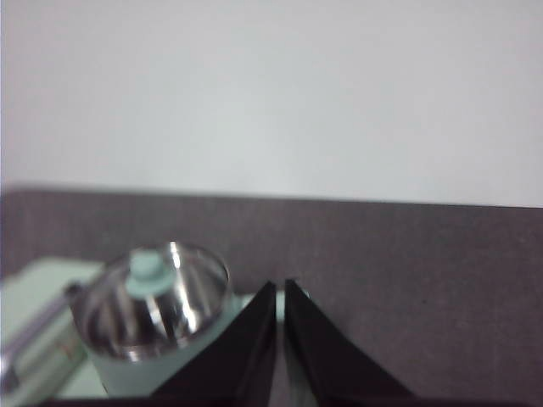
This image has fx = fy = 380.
Please state the horizontal and vertical adjustment that aligns the gripper's axis with the lid at (120, 318). Answer: left 177 millimetres, down 204 millimetres
How far forward must the end effector still travel before its fingertips draw level with the lid at (120, 318)? Answer: 249 millimetres
